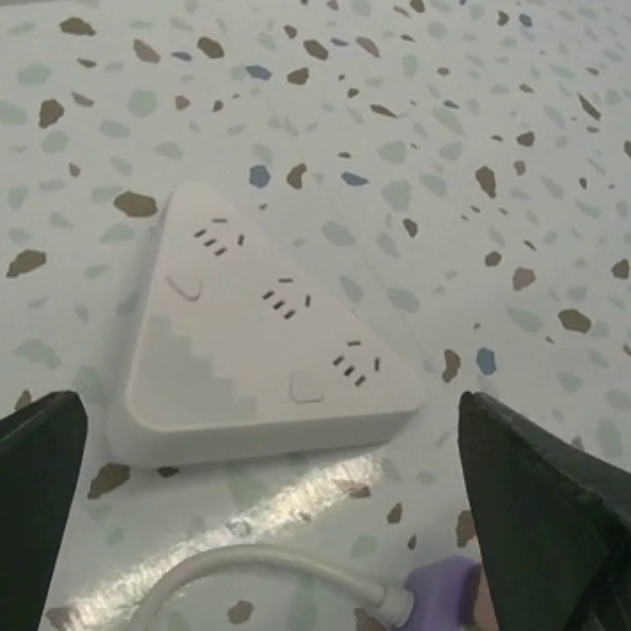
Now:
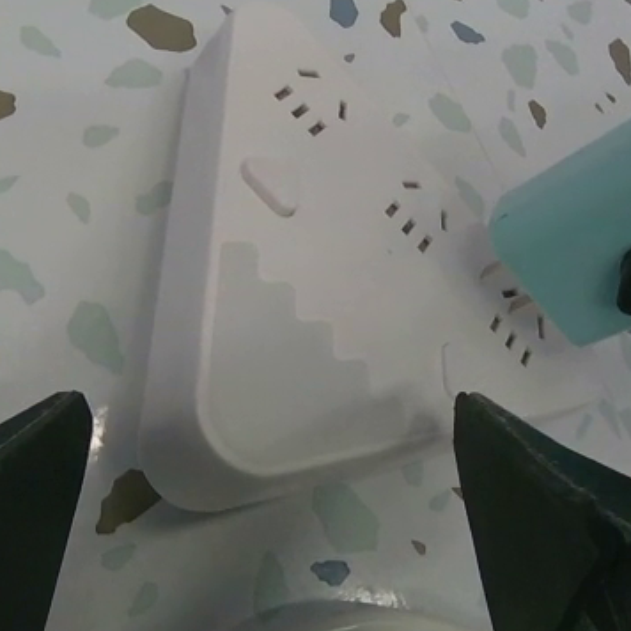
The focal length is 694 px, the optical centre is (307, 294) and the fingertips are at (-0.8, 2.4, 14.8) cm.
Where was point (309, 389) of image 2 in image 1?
[194, 391]
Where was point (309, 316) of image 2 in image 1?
[199, 353]
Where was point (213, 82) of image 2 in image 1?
[156, 233]
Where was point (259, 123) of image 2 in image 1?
[181, 251]
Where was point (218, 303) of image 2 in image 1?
[143, 347]
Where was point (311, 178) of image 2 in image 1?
[211, 279]
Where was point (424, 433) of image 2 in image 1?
[272, 419]
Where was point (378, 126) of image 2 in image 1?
[265, 247]
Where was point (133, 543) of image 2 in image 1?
[110, 504]
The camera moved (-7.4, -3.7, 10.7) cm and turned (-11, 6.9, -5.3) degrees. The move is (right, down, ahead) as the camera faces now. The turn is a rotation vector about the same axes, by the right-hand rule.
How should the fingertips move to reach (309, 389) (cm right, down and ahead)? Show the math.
Same point in image 1: (194, 391)
Lens distortion: small
With the camera's turn undone = (194, 391) rotated by (11, -6.9, 5.3) degrees = (105, 243)
Parallax in x = 105 - 309 = -204 px
Pixels from centre = 105 - 307 = -202 px
Depth = (focal length · move right - pixels from centre · move ahead) / parallax = (694 · (-7.4) - (-202) · 10.7) / (-204) = (-5135.6 - (-2161.4)) / (-204) = -2974.2 / (-204) = 14.6 cm
Right of the camera = (x - centre x) · depth / focal length = (309 - 307) · 14.6 / 694 = 0.0 cm
Down from the camera = (y - centre y) · depth / focal length = (389 - 294) · 14.6 / 694 = 2.0 cm
From the fingertips = (right, down, depth) - fingertips = (0.0, 2.0, 14.6) - (-0.8, 2.4, 14.8) = (0.8, -0.4, -0.2) cm
Would closing now pinch that exact spot? yes
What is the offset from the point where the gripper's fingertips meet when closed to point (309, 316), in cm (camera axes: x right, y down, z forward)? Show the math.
Same point in image 1: (199, 353)
Lens distortion: small
With the camera's turn undone = (199, 353) rotated by (11, -6.9, 5.3) degrees = (112, 205)
Parallax in x = 112 - 309 = -197 px
Pixels from centre = 112 - 307 = -195 px
Depth = (focal length · move right - pixels from centre · move ahead) / parallax = (694 · (-7.4) - (-195) · 10.7) / (-197) = (-5135.6 - (-2086.5)) / (-197) = -3049.1 / (-197) = 15.5 cm
Right of the camera = (x - centre x) · depth / focal length = (309 - 307) · 15.5 / 694 = 0.0 cm
Down from the camera = (y - centre y) · depth / focal length = (316 - 294) · 15.5 / 694 = 0.5 cm
From the fingertips = (right, down, depth) - fingertips = (0.0, 0.5, 15.5) - (-0.8, 2.4, 14.8) = (0.8, -1.9, 0.7) cm
Would closing now pinch that exact spot? no
